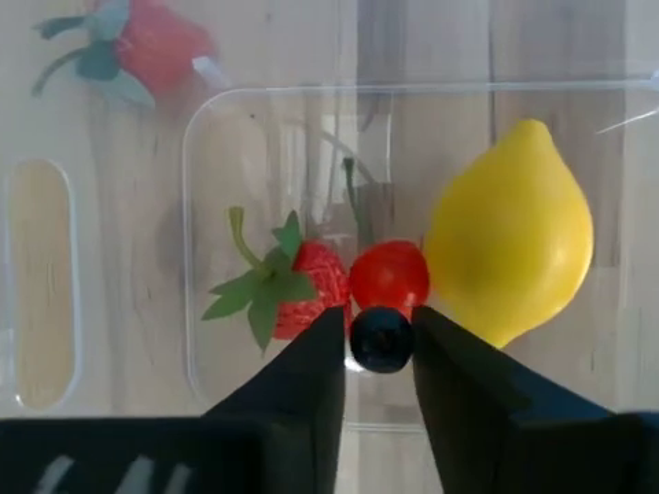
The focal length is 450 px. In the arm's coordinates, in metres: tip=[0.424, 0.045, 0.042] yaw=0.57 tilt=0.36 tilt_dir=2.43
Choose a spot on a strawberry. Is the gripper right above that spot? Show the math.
Strawberry: at (291, 287)
Where the gripper would land: (384, 323)
Offset right in the picture: about -0.030 m
Offset up in the picture: about 0.005 m
Picture right, in the arm's axes = (cos(yaw), sin(yaw)) = (cos(0.57), sin(0.57)) = (0.842, 0.540)
Picture up, in the arm's axes = (-sin(yaw), cos(yaw)) = (-0.540, 0.842)
Move = offset right * picture right + offset up * picture up = -0.030 * (0.842, 0.540) + 0.005 * (-0.540, 0.842) = (-0.028, -0.012) m
Target = tip + move = (0.424, 0.045) + (-0.028, -0.012) = (0.396, 0.033) m
Length of the move = sqrt((-0.028)^2 + (-0.012)^2) = 0.030 m
Lined up (within 0.02 m)? 0.030 >= 0.02, so no
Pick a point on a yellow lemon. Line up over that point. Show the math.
Yellow lemon: at (507, 240)
Where the gripper would land: (384, 323)
Offset right in the picture: about 0.032 m
Offset up in the picture: about 0.020 m
Picture right, in the arm's axes = (cos(yaw), sin(yaw)) = (cos(0.57), sin(0.57)) = (0.842, 0.540)
Picture up, in the arm's axes = (-sin(yaw), cos(yaw)) = (-0.540, 0.842)
Move = offset right * picture right + offset up * picture up = 0.032 * (0.842, 0.540) + 0.020 * (-0.540, 0.842) = (0.016, 0.034) m
Target = tip + move = (0.424, 0.045) + (0.016, 0.034) = (0.440, 0.079) m
Length of the move = sqrt(0.016^2 + 0.034^2) = 0.038 m
Lined up to begin with (within 0.02 m)? 0.038 >= 0.02, so no
